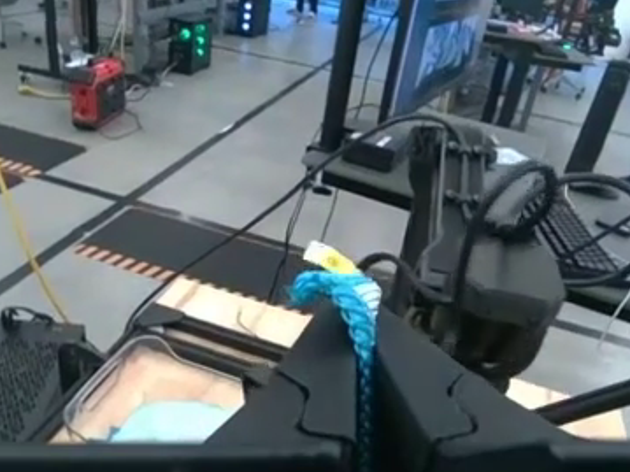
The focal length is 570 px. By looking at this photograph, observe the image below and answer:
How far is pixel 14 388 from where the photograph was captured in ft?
3.558

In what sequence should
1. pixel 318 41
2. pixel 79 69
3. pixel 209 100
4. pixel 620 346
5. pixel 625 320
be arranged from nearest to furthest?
pixel 625 320 < pixel 620 346 < pixel 79 69 < pixel 209 100 < pixel 318 41

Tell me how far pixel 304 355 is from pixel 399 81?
3.312 feet

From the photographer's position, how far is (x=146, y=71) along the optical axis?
15.032 ft

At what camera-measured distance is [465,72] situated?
4.764 feet

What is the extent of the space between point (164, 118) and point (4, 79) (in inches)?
53.44

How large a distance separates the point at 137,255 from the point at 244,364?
184.4 cm

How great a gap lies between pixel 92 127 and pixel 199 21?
5.537 ft

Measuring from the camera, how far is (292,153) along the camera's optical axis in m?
3.745

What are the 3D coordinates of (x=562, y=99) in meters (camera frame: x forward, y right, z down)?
(5.040, 2.181, -1.211)

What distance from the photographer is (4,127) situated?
347.4cm

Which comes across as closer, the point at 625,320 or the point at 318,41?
the point at 625,320

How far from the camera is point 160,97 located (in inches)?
171.06

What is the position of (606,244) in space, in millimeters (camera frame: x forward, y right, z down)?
(1170, 594, 18)

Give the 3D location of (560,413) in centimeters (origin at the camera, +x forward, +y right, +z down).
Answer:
(72.0, 30.8, 22.3)

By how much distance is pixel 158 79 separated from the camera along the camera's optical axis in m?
4.649

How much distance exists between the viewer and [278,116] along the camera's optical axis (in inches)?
169.48

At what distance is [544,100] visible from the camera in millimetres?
4911

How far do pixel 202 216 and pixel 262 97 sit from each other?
2060 mm

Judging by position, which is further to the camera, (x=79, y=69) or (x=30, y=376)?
(x=79, y=69)

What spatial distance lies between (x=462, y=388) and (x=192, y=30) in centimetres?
511.2

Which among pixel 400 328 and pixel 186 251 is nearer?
pixel 400 328

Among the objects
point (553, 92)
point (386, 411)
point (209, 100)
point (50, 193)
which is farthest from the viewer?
point (553, 92)
